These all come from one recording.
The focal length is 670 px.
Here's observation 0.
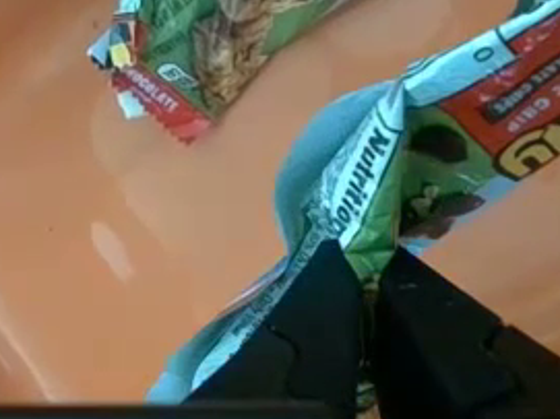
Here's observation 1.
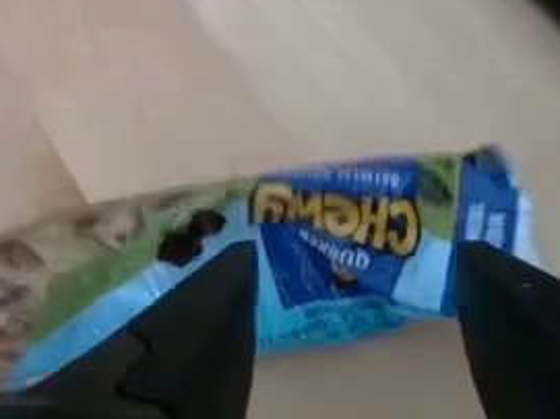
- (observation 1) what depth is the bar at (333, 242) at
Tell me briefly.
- The bar at (333, 242) sits 124 mm from the camera.
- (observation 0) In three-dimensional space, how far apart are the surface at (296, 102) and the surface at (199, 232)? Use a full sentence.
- The 3D distance between the surface at (296, 102) and the surface at (199, 232) comes to 51 mm.
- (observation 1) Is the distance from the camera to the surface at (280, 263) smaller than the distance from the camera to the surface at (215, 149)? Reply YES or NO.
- YES
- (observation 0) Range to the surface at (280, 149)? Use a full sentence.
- The camera is separated from the surface at (280, 149) by 189 mm.
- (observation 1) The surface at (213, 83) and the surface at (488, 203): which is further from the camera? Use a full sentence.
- Out of the surface at (213, 83) and the surface at (488, 203), the one further from the camera is the surface at (213, 83).
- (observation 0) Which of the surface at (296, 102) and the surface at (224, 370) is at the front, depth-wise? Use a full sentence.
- Measured from the camera, the closer of the surface at (296, 102) and the surface at (224, 370) is the surface at (224, 370).
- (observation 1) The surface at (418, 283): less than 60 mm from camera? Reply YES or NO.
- NO
